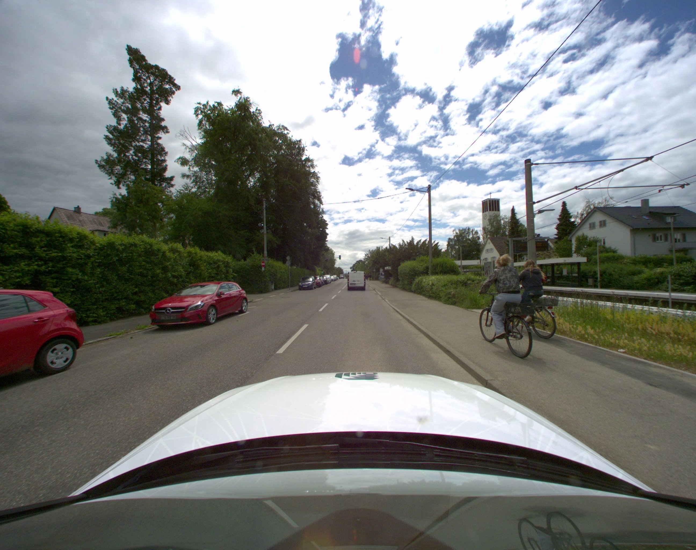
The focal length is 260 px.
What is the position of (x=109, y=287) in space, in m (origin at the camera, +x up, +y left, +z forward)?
(-0.49, 8.73, 9.35)

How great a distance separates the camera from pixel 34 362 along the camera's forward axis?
4140mm

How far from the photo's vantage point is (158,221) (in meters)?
18.1

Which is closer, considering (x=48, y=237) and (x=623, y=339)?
(x=623, y=339)

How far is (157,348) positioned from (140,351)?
324 millimetres

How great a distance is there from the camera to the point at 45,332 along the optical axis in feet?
14.0

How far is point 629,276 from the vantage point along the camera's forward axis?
20224mm

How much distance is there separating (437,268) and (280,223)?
2679 cm

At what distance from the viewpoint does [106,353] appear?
220 inches

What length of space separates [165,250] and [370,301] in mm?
10562

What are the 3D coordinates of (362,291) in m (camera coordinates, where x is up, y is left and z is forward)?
(-1.71, -0.87, 24.74)

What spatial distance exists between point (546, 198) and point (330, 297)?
42.5 ft

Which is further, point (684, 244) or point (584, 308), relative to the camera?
point (684, 244)

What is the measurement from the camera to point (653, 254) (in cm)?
3590

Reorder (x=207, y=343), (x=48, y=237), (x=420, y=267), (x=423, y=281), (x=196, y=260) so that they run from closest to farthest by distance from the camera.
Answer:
(x=207, y=343) < (x=48, y=237) < (x=196, y=260) < (x=423, y=281) < (x=420, y=267)

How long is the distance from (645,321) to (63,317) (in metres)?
11.6

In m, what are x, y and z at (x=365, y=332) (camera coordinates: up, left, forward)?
(-1.55, -0.35, 6.98)

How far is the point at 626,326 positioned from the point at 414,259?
24959mm

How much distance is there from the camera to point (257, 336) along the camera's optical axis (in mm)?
6596

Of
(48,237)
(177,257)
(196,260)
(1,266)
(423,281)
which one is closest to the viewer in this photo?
(1,266)

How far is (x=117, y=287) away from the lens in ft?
31.7

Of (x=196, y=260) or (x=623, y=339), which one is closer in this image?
(x=623, y=339)

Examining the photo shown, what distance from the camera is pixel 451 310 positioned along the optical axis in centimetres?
1067
